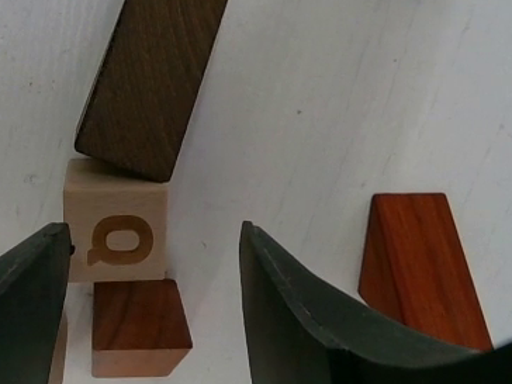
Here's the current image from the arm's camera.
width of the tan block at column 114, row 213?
2.9 cm
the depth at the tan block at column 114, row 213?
15.9 cm
